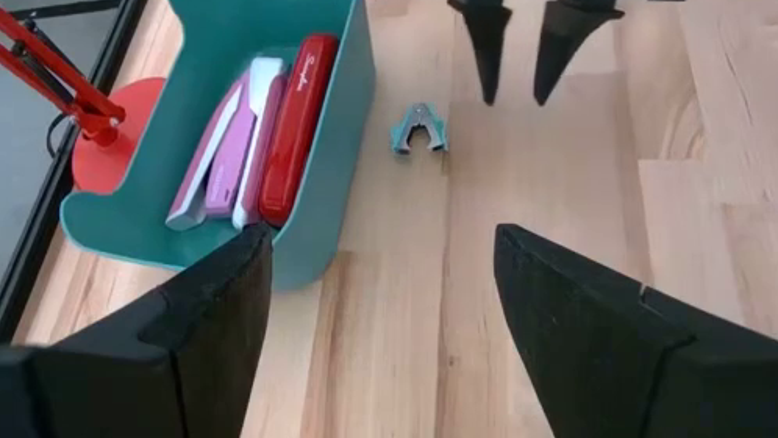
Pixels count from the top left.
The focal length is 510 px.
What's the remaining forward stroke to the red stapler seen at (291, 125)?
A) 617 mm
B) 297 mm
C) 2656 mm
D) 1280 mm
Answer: B)
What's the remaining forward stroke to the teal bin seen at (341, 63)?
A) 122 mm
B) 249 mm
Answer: B)
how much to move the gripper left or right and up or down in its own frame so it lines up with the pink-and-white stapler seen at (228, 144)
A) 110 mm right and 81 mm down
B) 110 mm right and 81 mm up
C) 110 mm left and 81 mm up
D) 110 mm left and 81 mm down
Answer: D)
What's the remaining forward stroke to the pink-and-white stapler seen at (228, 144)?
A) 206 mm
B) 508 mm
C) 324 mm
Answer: C)
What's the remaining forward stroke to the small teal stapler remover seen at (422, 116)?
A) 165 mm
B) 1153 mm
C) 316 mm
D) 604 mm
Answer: C)
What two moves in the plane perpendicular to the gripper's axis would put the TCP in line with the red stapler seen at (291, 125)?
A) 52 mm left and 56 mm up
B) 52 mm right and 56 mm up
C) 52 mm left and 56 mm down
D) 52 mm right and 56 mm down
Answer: C)
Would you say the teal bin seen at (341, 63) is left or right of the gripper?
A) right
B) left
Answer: B)
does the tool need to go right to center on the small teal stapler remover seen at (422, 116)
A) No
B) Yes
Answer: B)
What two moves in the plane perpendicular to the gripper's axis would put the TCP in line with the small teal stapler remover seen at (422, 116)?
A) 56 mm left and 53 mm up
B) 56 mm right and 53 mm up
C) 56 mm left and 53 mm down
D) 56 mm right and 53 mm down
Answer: D)
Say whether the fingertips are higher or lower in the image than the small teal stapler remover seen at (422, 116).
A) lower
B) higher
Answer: A)
